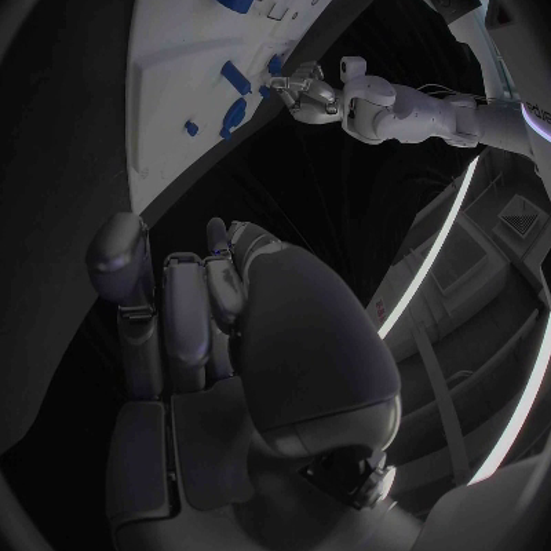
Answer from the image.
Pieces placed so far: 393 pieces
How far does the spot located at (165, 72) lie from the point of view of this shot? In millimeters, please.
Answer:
95 mm
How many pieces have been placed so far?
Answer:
So far, 393 pieces have been placed.
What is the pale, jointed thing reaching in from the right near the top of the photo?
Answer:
It is a robot arm with a hand at its end.
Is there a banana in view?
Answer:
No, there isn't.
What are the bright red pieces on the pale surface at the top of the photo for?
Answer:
The pieces on that pale surface are blue, not red, and the photo doesn't make clear what they're for.
